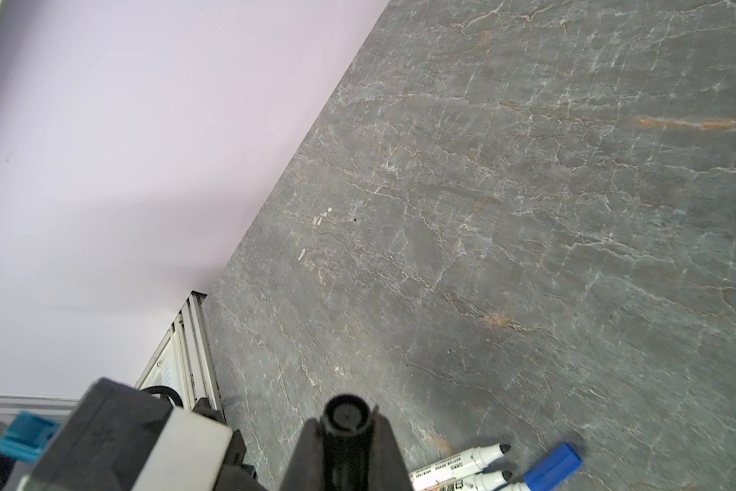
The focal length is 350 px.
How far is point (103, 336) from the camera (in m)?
0.630
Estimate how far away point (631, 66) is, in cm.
26.3
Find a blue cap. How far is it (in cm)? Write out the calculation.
Location: (562, 460)
Edge pixels: (530, 488), (575, 451)
Size in pixels = sqrt((575 - 530)^2 + (488 - 451)^2) = 58 px
True size ≈ 3.5 cm
Depth = focal length * true size / size in pixels = 350 * 3.5 / 58 = 21.1 cm
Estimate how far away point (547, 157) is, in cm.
28.5
